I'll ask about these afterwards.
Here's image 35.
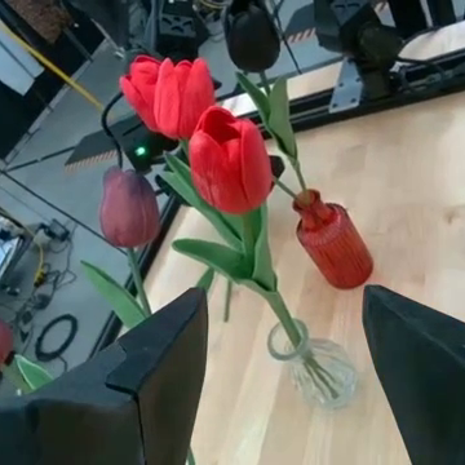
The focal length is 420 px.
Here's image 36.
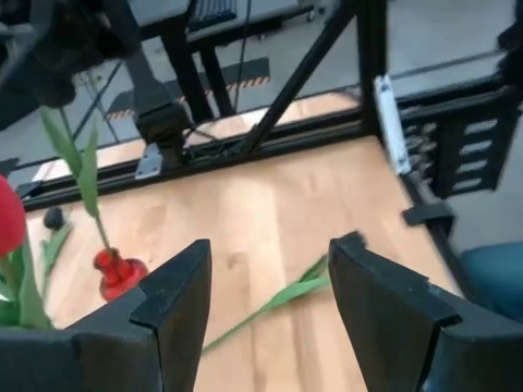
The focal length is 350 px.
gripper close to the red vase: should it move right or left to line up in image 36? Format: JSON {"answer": "left"}
